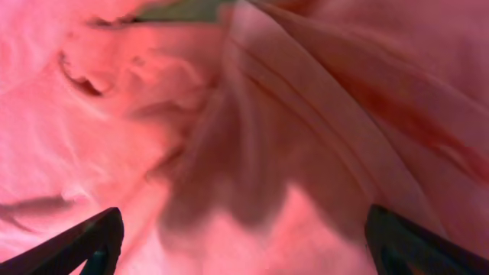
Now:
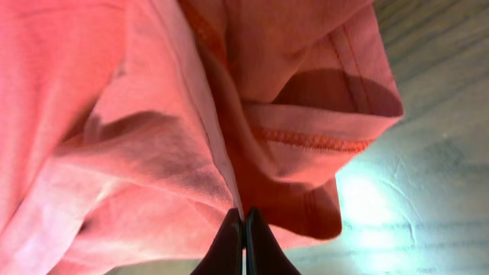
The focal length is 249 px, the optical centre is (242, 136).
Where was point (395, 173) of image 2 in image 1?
out of view
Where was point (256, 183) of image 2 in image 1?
out of view
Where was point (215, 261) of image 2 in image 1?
on the gripper
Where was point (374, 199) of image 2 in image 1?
out of view
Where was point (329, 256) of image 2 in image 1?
out of view
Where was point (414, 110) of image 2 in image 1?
out of view
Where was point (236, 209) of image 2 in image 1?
on the gripper
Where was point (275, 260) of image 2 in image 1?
on the gripper
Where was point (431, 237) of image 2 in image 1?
out of view
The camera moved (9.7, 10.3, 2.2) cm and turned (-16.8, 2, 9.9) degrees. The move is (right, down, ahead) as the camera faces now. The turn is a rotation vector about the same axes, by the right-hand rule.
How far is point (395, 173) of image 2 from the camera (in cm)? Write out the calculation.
In image 1: out of view, so can't triangulate
Depth ~ 12.5 cm
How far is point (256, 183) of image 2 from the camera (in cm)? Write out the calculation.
In image 1: out of view, so can't triangulate
Depth ~ 12.9 cm
